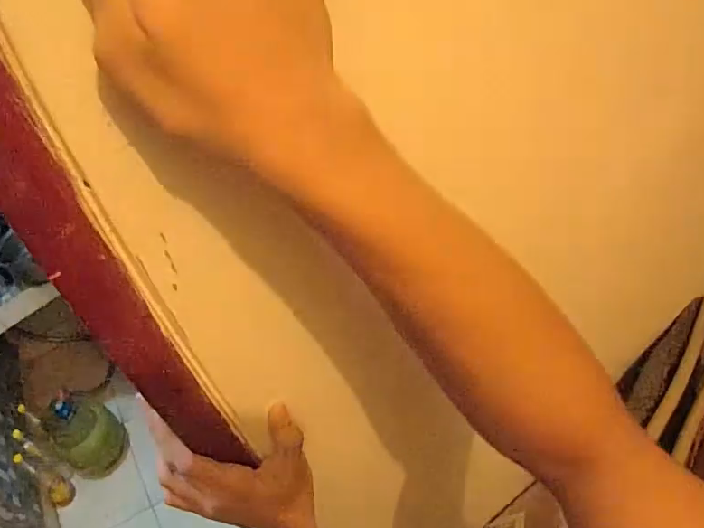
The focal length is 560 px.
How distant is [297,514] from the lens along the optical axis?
400mm

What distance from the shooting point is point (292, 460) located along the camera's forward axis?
39.8 centimetres

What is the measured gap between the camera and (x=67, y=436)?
1.75 meters

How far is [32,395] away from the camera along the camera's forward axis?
68.30 inches

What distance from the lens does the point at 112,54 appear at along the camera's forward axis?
0.604 ft

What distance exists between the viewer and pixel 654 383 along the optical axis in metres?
0.69
